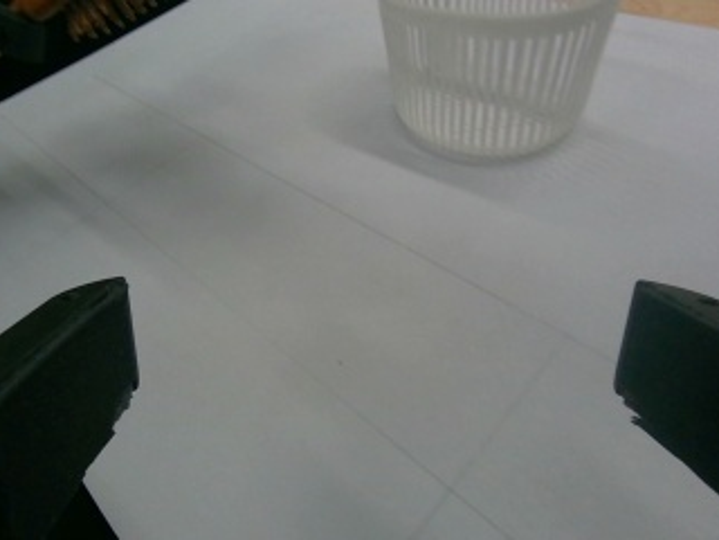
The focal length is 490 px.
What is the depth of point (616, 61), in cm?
35.9
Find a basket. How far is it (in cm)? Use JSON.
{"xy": [493, 73], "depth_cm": 26.4}
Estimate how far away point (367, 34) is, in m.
0.45
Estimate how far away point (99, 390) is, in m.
0.08
